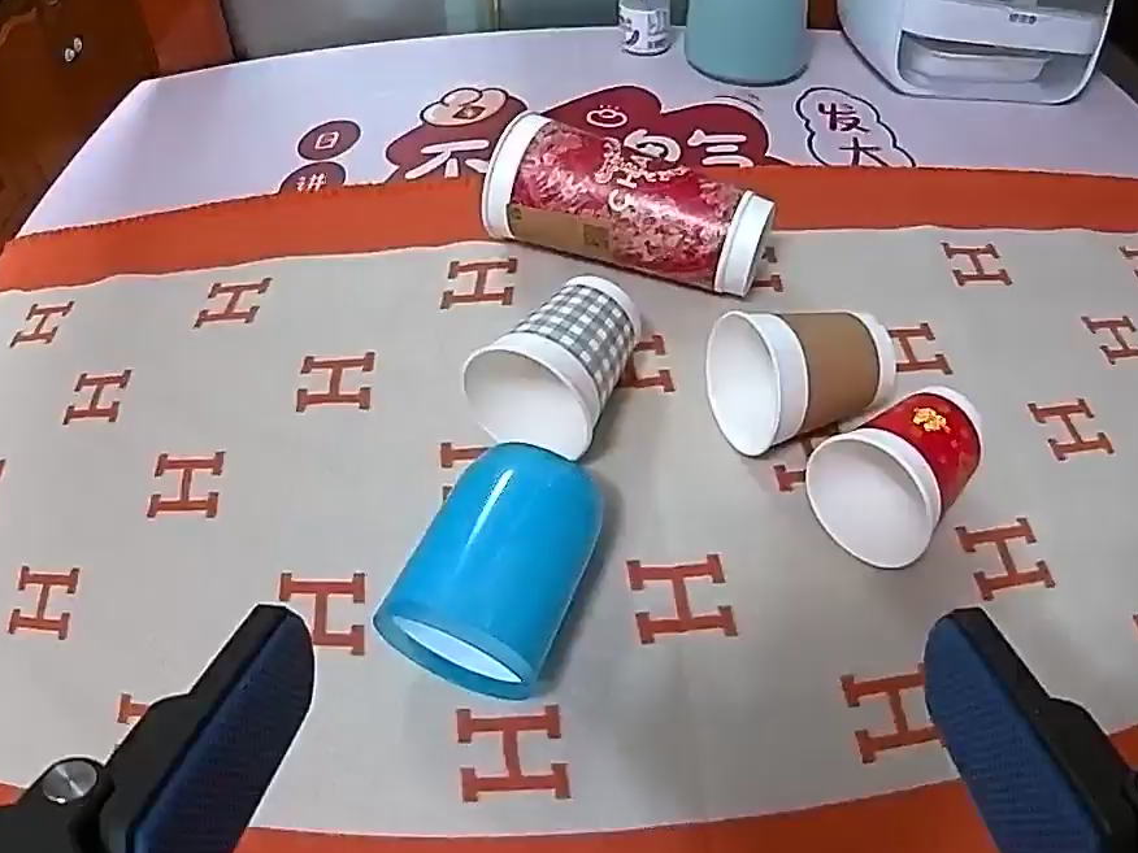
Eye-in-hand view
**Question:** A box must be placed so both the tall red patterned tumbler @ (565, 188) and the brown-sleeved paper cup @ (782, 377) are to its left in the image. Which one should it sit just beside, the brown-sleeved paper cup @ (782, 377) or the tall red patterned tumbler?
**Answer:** the brown-sleeved paper cup

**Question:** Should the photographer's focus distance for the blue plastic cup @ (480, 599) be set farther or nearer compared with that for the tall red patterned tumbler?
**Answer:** nearer

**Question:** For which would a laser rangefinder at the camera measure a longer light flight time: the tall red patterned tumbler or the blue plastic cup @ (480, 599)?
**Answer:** the tall red patterned tumbler

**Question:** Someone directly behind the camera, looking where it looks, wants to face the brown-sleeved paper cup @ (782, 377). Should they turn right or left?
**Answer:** right

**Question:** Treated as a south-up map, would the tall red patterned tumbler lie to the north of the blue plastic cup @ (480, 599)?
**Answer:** no

